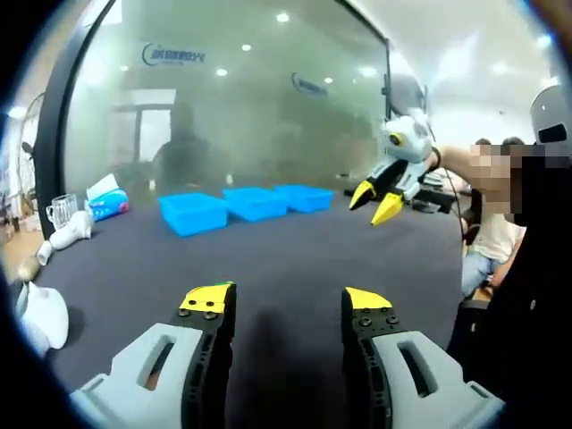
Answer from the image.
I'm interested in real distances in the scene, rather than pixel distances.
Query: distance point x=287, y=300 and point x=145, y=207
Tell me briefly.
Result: Straight line: 564 millimeters.
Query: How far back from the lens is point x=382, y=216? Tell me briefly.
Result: It's 267 millimeters away.
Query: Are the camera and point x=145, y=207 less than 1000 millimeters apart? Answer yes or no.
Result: Yes
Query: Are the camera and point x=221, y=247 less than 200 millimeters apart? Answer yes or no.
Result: No
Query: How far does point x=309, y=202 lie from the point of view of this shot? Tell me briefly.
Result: Close to 541 millimeters.
